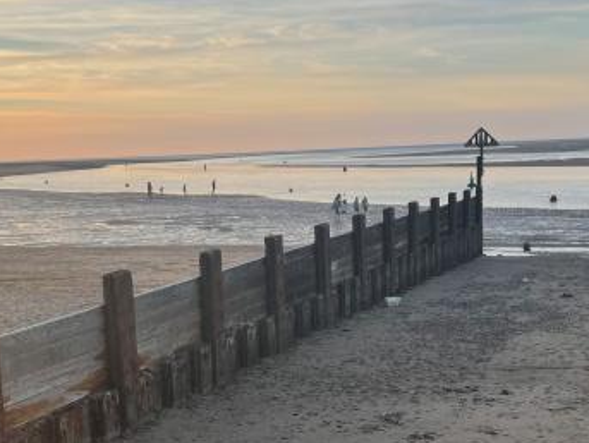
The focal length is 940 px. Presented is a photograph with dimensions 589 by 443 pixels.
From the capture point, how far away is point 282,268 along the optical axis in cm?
1356

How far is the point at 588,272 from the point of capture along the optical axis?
2158cm

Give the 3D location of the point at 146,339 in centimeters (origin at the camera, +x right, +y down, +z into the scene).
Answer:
(-160, 128, 1010)

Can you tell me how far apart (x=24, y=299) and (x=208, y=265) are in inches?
338

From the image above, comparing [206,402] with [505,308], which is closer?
[206,402]

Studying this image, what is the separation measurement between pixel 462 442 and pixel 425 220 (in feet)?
40.8

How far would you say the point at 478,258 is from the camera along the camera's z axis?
25.1m

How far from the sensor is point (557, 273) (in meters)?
21.5

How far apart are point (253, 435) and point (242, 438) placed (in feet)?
0.54

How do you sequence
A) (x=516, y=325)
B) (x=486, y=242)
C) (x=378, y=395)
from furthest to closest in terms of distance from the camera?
1. (x=486, y=242)
2. (x=516, y=325)
3. (x=378, y=395)

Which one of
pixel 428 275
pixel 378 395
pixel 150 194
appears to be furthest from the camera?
pixel 150 194

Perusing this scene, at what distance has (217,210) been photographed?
44.5m

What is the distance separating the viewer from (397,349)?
13.8 m

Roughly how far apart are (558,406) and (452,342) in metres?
3.53

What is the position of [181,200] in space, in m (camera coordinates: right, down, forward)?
(-6.38, -1.19, 52.70)

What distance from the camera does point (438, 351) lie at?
45.3 ft

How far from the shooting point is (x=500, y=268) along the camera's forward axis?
22.8 metres

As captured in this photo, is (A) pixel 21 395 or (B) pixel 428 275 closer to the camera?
(A) pixel 21 395

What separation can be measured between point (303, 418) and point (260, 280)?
3169 mm

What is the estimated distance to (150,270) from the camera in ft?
76.6

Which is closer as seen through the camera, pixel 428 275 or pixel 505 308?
pixel 505 308

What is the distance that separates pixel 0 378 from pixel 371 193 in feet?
179

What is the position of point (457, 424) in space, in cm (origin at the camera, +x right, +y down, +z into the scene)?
(175, 219, 1013)
